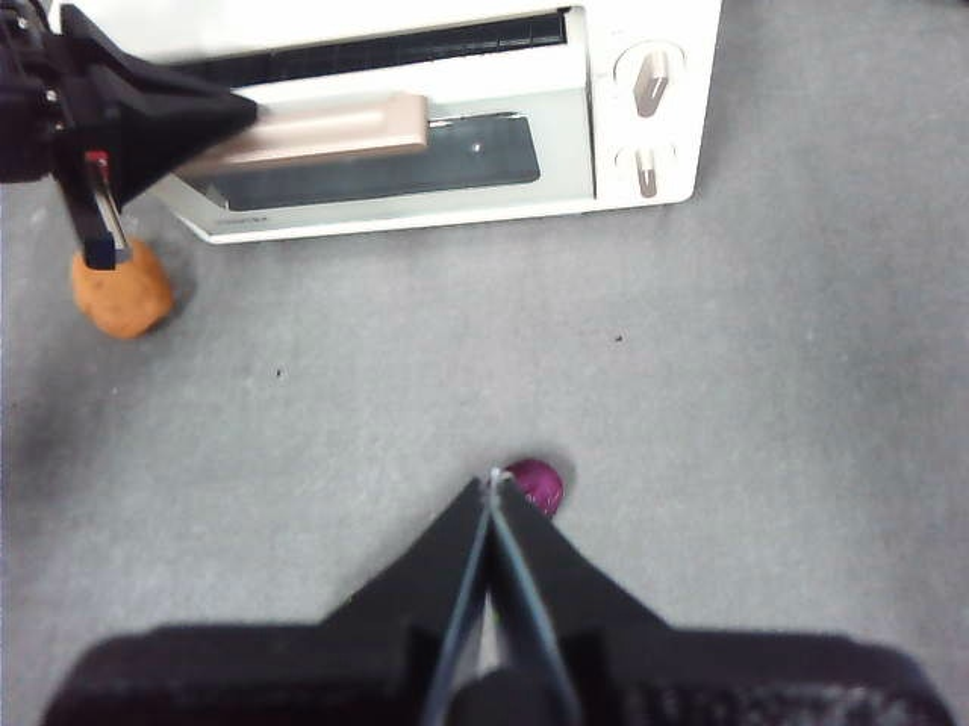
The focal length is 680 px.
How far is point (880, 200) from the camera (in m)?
0.48
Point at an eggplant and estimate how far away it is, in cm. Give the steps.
Pixel: (536, 483)
Edges: (521, 460), (559, 503)
Apparent span = √((559 - 521)² + (503 - 460)²) = 57 px
Physical span ≈ 3.4 cm
Depth = focal length · physical span / apparent span = 680 · 3.4 / 57 = 40.6 cm
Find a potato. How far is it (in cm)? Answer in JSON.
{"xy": [120, 291], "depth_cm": 49.5}
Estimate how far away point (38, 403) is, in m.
0.52
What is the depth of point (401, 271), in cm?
51.6
